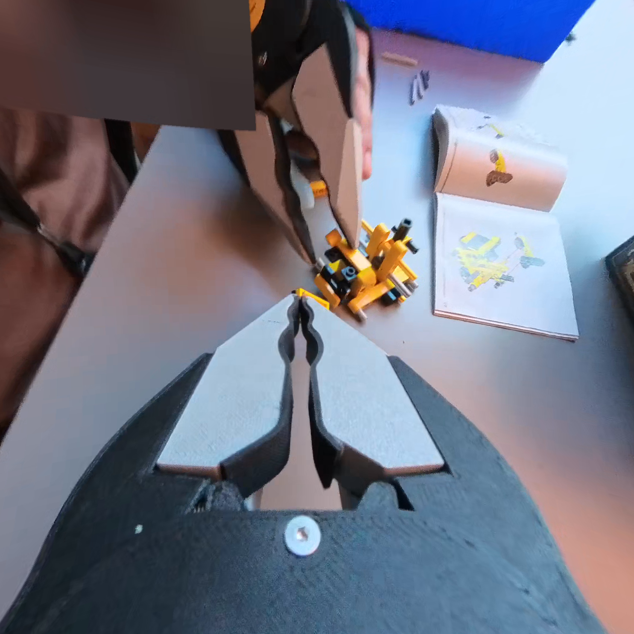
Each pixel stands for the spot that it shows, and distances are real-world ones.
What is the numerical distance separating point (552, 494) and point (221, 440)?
0.200 metres

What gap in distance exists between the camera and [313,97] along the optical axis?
6.55 inches

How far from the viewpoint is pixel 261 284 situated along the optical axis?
0.214 m

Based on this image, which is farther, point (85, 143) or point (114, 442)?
point (85, 143)

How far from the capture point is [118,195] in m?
0.279

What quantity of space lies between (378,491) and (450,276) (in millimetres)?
204

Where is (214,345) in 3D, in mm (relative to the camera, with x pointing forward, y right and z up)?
(190, -66, -19)

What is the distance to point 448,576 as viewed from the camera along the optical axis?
45 mm

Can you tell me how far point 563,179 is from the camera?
0.874 ft

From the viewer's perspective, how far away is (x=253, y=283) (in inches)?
8.42

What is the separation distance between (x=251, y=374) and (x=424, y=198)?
24.5 centimetres

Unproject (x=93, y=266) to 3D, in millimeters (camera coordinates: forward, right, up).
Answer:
(205, -158, 35)

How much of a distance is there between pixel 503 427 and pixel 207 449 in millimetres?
188

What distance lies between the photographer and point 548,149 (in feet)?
0.897

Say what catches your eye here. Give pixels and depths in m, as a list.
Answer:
- open instruction booklet (498, 271): 0.240 m
- model (365, 269): 0.178 m

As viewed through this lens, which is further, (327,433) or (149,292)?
(149,292)

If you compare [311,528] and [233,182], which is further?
[233,182]

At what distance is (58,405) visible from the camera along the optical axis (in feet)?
0.537
